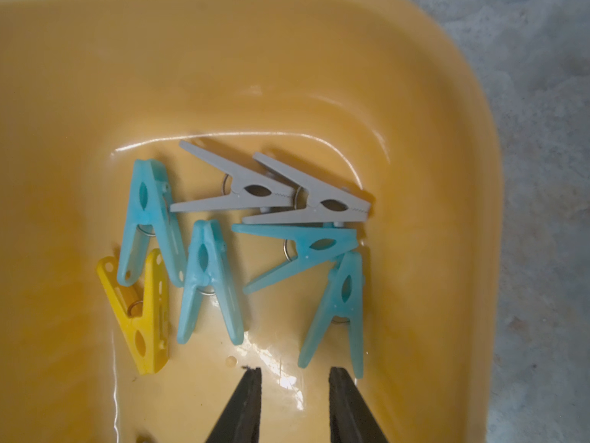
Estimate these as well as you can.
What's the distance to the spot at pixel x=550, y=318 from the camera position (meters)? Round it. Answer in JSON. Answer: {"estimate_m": 0.12}
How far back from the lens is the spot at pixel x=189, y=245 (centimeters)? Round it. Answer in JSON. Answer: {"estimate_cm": 11}
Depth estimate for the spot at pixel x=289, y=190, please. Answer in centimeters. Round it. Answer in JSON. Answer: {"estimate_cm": 11}
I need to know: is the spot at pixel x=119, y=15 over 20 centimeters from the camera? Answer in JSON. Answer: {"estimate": false}
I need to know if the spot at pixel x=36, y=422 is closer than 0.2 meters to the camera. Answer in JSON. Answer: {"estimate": true}
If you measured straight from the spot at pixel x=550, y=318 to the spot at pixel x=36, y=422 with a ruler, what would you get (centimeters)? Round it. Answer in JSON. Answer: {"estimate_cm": 23}
